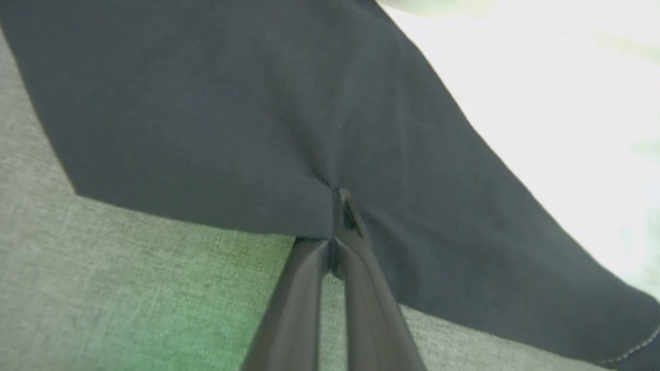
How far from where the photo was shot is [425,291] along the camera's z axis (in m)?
0.12

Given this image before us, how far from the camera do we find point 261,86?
11.1 centimetres

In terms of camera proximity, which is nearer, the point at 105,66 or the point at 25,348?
the point at 25,348

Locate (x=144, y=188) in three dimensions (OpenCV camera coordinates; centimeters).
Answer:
(-6.7, 0.1, 9.4)

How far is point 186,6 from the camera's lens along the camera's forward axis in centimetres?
10.7

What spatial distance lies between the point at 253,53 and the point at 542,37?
165 millimetres

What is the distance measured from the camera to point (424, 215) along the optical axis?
0.12m

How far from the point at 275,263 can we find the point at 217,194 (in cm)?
3.3

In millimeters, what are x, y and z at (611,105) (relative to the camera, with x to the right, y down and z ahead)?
(167, -47, 156)

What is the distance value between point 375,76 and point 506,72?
0.240ft

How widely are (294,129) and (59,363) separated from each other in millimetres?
111

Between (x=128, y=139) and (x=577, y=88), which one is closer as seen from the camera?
(x=128, y=139)

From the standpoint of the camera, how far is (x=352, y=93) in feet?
0.39

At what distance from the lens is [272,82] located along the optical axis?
0.366 feet

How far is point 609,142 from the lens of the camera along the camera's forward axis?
14.7cm

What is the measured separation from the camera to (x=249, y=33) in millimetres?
112

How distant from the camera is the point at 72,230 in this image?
8.4cm

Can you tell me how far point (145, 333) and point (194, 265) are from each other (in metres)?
0.03

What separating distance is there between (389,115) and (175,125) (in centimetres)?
8.9

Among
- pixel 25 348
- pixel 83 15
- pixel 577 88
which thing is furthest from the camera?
pixel 577 88

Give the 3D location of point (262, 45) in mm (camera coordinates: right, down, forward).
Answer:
(-29, -61, 113)

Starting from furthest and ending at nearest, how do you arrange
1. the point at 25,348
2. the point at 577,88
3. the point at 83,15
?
the point at 577,88 > the point at 83,15 > the point at 25,348

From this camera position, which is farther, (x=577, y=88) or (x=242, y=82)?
(x=577, y=88)
